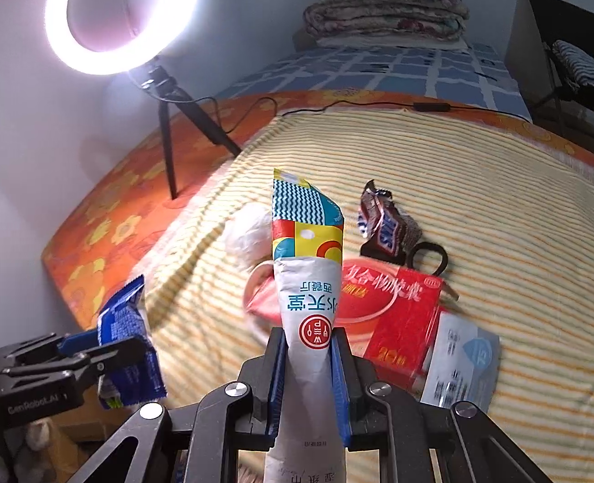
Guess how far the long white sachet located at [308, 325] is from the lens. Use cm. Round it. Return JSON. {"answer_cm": 11}
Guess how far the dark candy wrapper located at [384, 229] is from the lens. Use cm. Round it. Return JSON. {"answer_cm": 22}
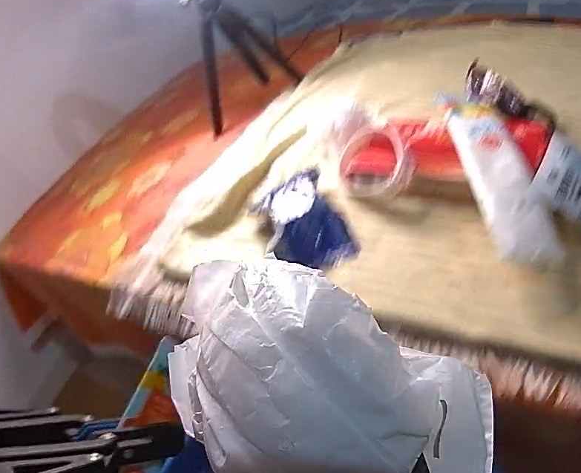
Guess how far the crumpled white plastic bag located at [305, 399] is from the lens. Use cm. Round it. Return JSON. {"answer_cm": 7}
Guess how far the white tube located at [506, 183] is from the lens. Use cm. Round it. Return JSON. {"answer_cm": 24}
